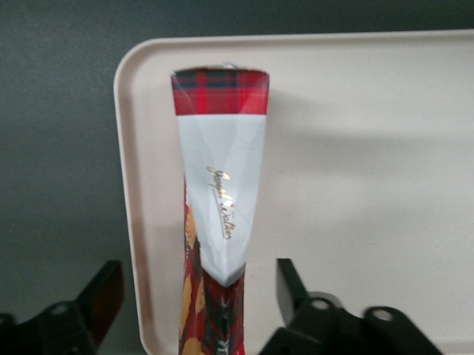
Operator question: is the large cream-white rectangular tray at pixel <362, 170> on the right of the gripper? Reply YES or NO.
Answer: YES
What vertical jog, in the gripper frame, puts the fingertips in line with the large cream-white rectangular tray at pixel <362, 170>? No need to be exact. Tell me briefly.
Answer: Just 36 mm up.
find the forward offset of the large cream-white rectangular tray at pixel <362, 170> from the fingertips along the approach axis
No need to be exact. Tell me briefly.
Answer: 85 mm or so.
